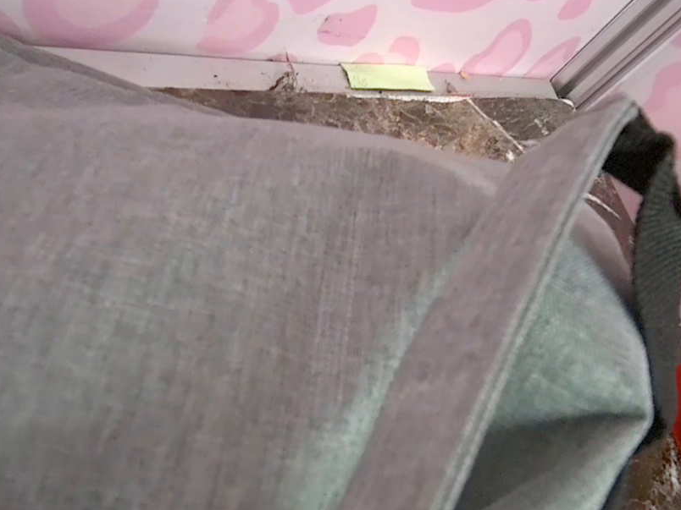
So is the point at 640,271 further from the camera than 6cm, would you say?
yes

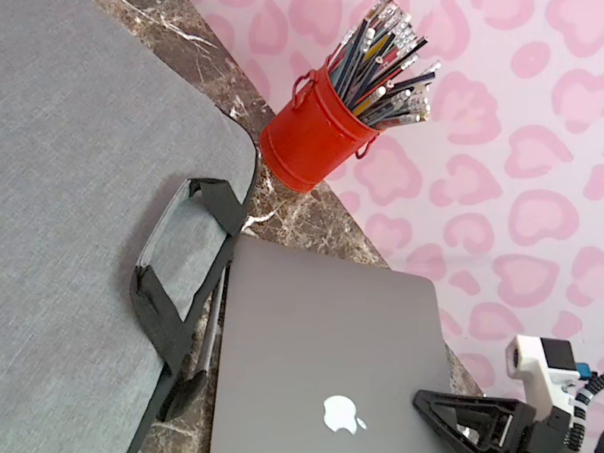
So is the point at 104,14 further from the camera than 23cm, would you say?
yes

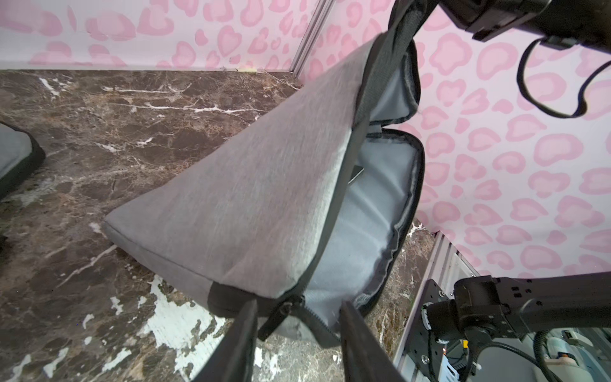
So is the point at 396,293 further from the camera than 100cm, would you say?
no

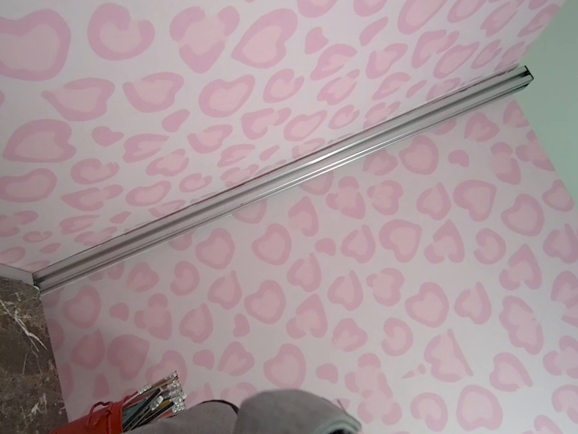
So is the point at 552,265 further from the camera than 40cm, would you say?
yes

